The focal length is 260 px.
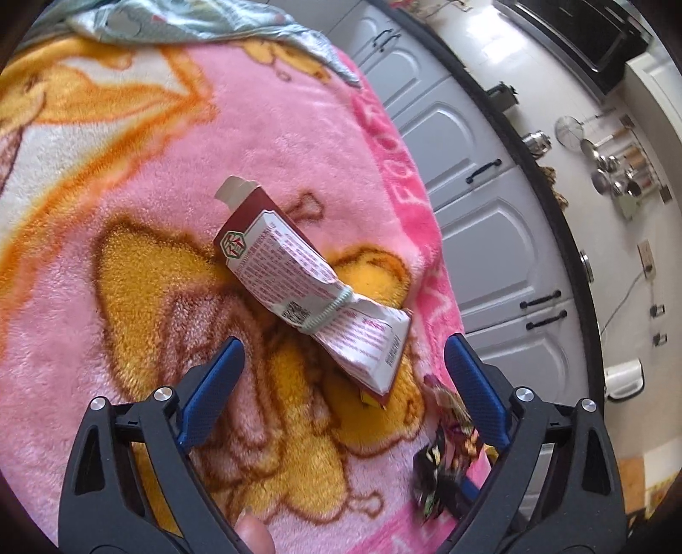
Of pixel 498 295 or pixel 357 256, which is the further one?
pixel 498 295

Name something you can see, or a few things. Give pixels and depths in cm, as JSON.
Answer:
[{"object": "crushed matt cardboard box", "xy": [299, 273], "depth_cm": 11.8}]

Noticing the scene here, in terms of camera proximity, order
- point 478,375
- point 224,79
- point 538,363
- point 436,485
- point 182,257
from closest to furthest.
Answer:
point 478,375
point 182,257
point 436,485
point 224,79
point 538,363

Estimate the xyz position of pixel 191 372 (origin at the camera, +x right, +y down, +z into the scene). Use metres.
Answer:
(-0.055, 0.038, 0.081)

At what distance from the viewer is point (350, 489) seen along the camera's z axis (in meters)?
0.115

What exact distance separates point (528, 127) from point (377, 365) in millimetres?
1394

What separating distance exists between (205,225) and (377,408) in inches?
5.82

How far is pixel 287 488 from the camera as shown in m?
0.096

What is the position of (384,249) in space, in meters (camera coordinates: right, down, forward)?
(0.034, -0.018, 0.206)

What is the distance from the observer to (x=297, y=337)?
134mm

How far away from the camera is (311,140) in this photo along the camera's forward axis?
202 millimetres

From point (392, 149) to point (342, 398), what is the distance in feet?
0.912

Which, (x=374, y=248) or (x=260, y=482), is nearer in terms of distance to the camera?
(x=260, y=482)

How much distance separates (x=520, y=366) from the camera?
596 millimetres

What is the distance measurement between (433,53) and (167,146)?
3.308ft

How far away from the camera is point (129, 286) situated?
8.7 cm

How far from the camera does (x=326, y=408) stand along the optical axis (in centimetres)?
12.9

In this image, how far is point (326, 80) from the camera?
0.271 metres
